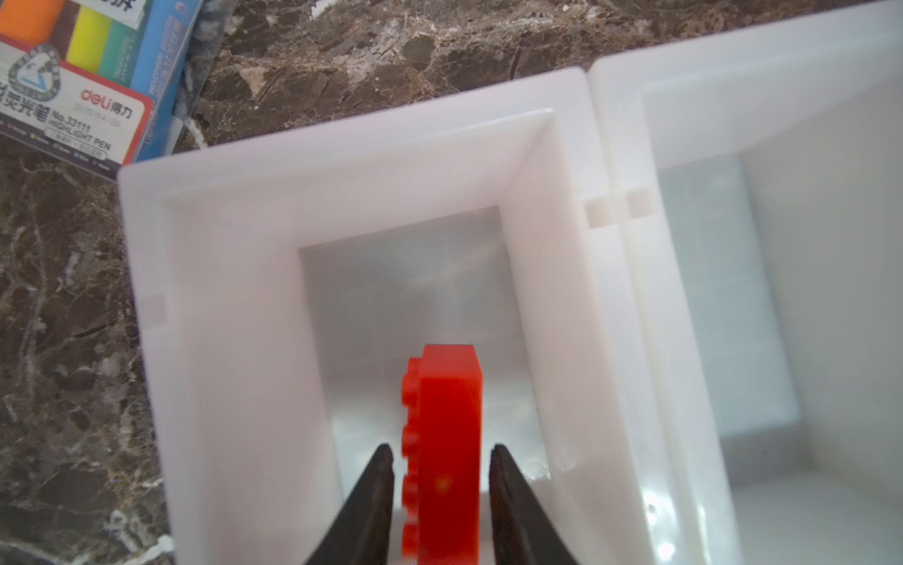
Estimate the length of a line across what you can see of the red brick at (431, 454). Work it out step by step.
Physical size ≈ 2.2 cm
Edges: (402, 454), (480, 455)
Size in pixels = √((480 − 402)² + (455 − 454)²) = 78 px
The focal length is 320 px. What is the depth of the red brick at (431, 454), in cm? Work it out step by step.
Depth = focal length × physical size ÷ size in pixels = 320 × 2.2 ÷ 78 = 9.0 cm
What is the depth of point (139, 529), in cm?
15.2
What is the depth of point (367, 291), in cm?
15.2
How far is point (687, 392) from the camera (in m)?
0.075
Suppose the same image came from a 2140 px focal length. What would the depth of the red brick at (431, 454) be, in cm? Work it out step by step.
Depth = focal length × physical size ÷ size in pixels = 2140 × 2.2 ÷ 78 = 60.4 cm
